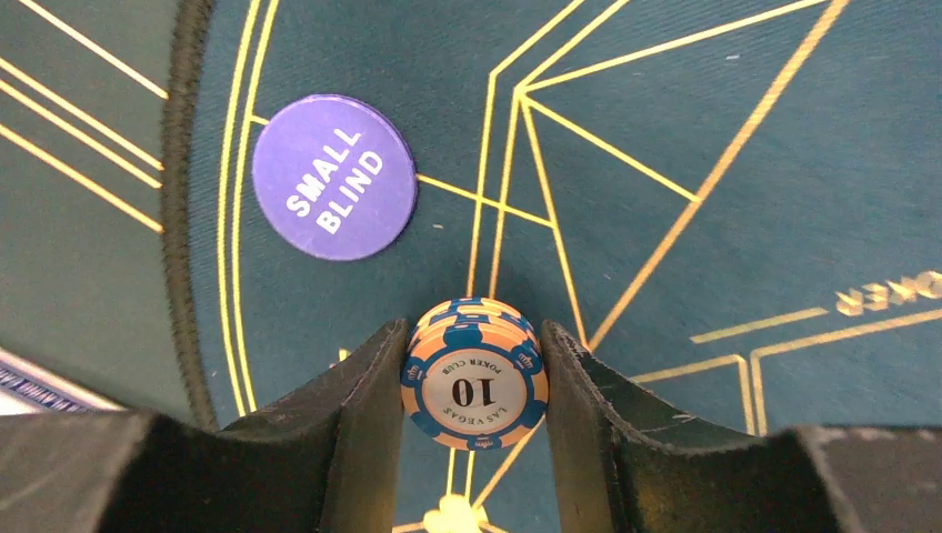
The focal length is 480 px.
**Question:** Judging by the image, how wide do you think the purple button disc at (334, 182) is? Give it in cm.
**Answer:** roughly 4.7 cm

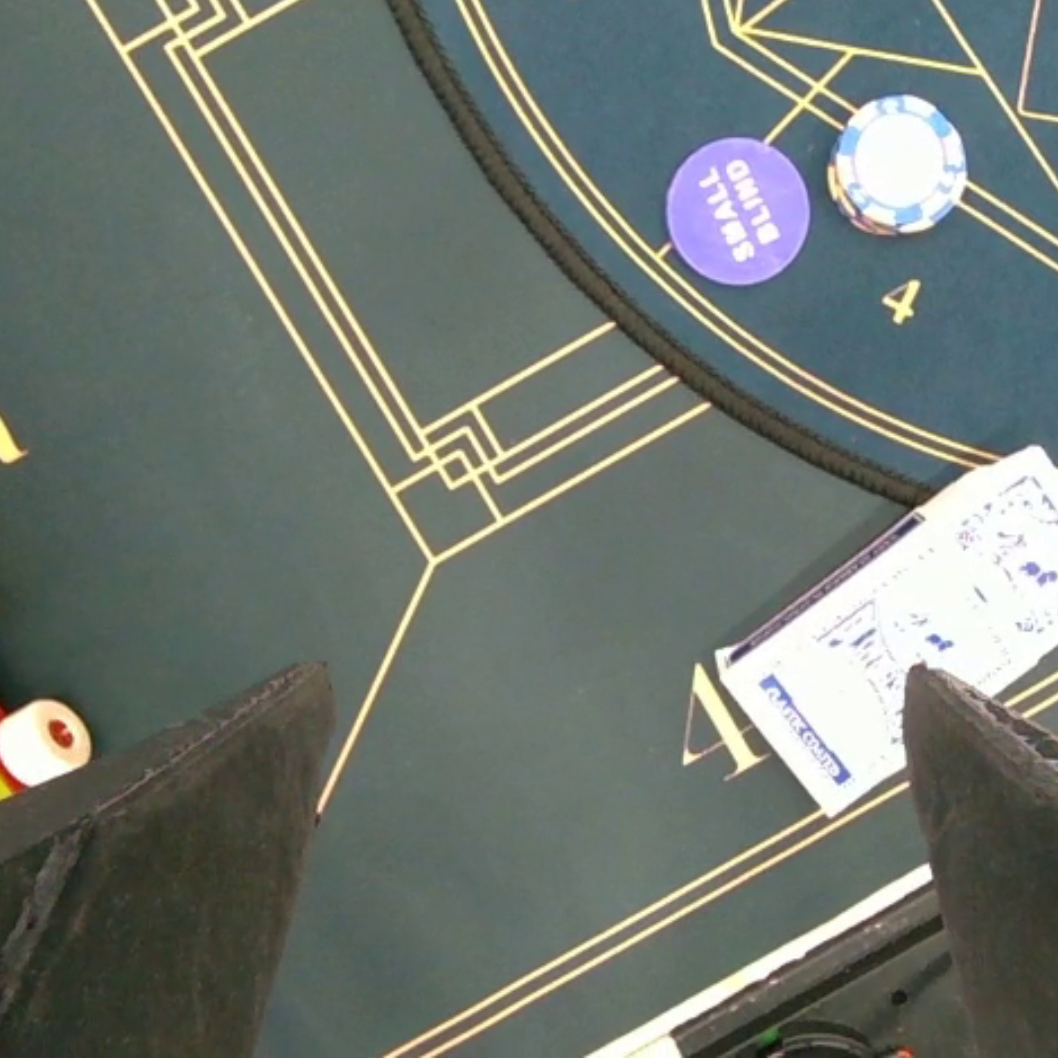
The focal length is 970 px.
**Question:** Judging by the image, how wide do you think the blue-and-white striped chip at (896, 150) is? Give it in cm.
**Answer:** roughly 4.3 cm

